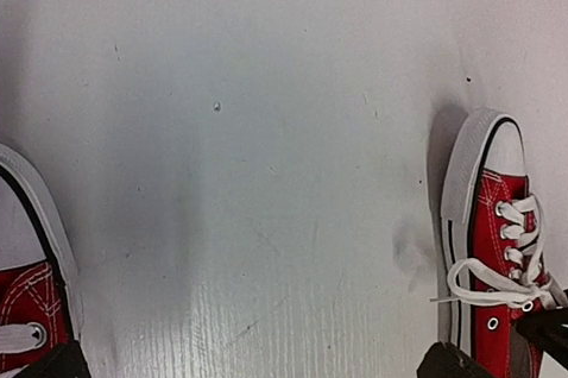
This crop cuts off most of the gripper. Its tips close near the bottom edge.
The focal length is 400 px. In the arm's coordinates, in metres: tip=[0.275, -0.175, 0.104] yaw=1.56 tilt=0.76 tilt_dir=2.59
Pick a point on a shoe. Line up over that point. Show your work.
Shoe: at (491, 218)
Where the gripper would land: (166, 307)
Error right in the picture: about 0.196 m
Error up in the picture: about 0.042 m
Picture right, in the arm's axes = (cos(yaw), sin(yaw)) = (cos(1.56), sin(1.56)) = (0.011, 1.000)
Picture up, in the arm's axes = (-sin(yaw), cos(yaw)) = (-1.000, 0.011)
Move = error right * picture right + error up * picture up = 0.196 * (0.011, 1.000) + 0.042 * (-1.000, 0.011) = (-0.040, 0.196) m
Goal = tip + move = (0.275, -0.175) + (-0.040, 0.196) = (0.235, 0.021) m
Distance to move = sqrt((-0.040)^2 + 0.196^2) = 0.200 m
Lined up before moving (within 0.02 m)? 0.200 >= 0.02, so no
